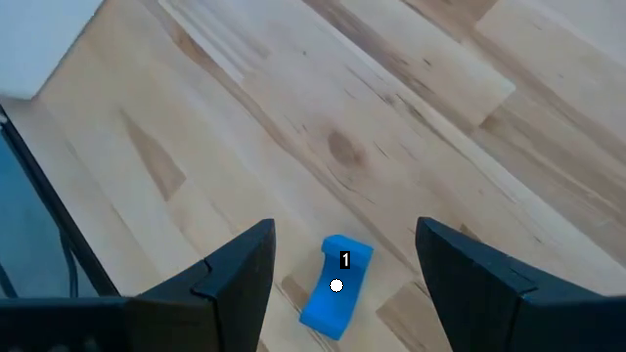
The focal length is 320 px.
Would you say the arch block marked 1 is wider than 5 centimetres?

no

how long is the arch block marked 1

~6.7 centimetres

